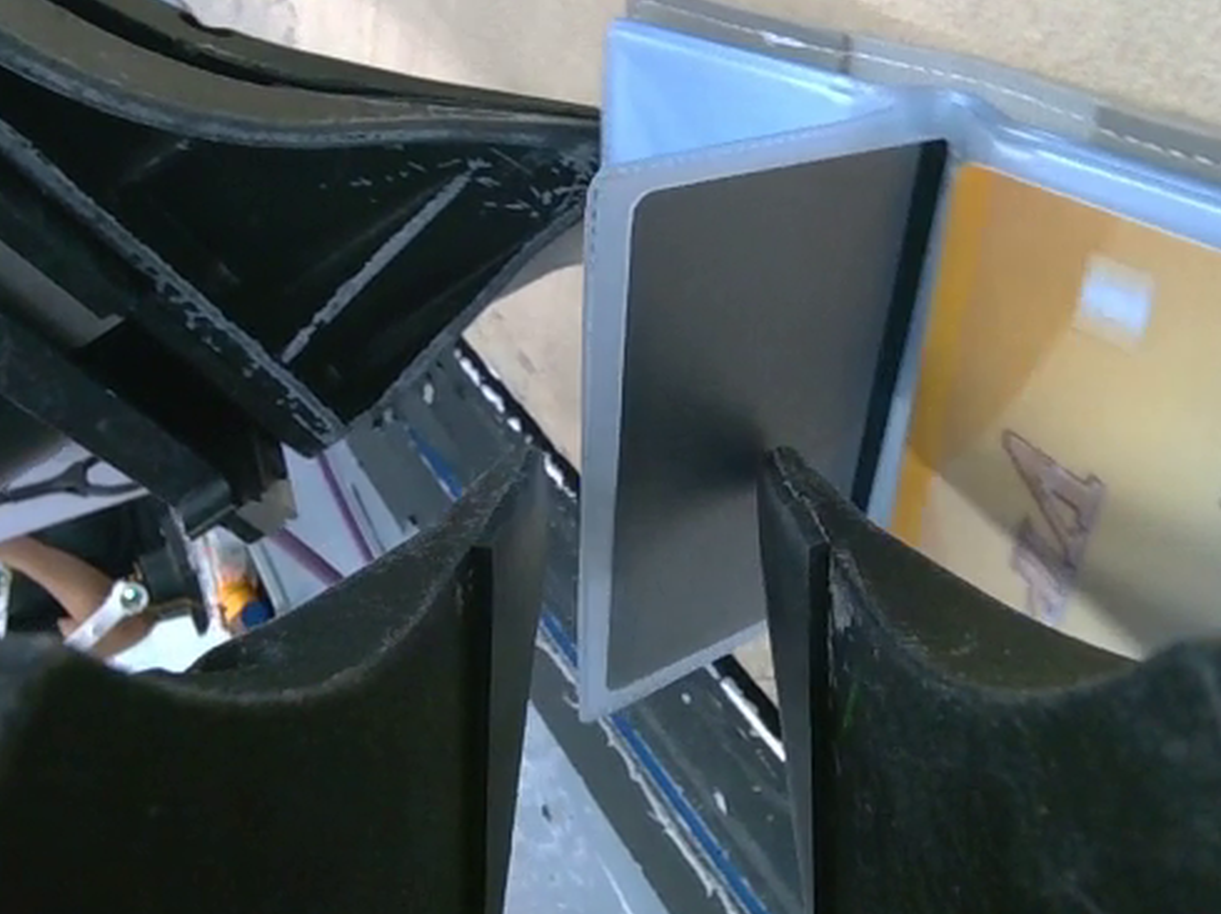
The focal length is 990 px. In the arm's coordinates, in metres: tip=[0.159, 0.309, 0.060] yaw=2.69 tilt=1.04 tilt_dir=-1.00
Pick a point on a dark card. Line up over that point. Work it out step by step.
Dark card: pixel (757, 375)
Spot straight below the gripper: (870, 386)
Gap right in the picture ≈ 0.011 m, after correcting for the viewing angle (in raw pixels, the point is left of the landing spot)
Gap up in the picture ≈ 0.016 m
Picture right, in the arm's axes = (cos(yaw), sin(yaw)) = (cos(2.69), sin(2.69)) = (-0.900, 0.436)
Picture up, in the arm's axes = (-sin(yaw), cos(yaw)) = (-0.436, -0.900)
Move = gap right · picture right + gap up · picture up = 0.011 · (-0.900, 0.436) + 0.016 · (-0.436, -0.900) = (-0.017, -0.010) m
Target = tip + move = (0.159, 0.309) + (-0.017, -0.010) = (0.142, 0.299) m
Length of the move = √((-0.017)² + (-0.010)²) = 0.01972 m
Lined up before the move (within 0.02 m)? 0.01972 < 0.02, so yes
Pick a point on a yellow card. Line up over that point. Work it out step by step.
Yellow card: pixel (1114, 425)
Spot straight below the gripper: (870, 386)
Gap right in the picture ≈ 0.050 m
Gap up in the picture ≈ 0.016 m, after correcting for the viewing angle (in raw pixels, the point is below the landing spot)
Picture right, in the arm's axes = (cos(yaw), sin(yaw)) = (cos(2.69), sin(2.69)) = (-0.900, 0.436)
Picture up, in the arm's axes = (-sin(yaw), cos(yaw)) = (-0.436, -0.900)
Move = gap right · picture right + gap up · picture up = 0.050 · (-0.900, 0.436) + 0.016 · (-0.436, -0.900) = (-0.052, 0.007) m
Target = tip + move = (0.159, 0.309) + (-0.052, 0.007) = (0.107, 0.316) m
Length of the move = √((-0.052)² + 0.007²) = 0.052 m
Lined up before the move (within 0.02 m)? 0.052 ≥ 0.02, so no
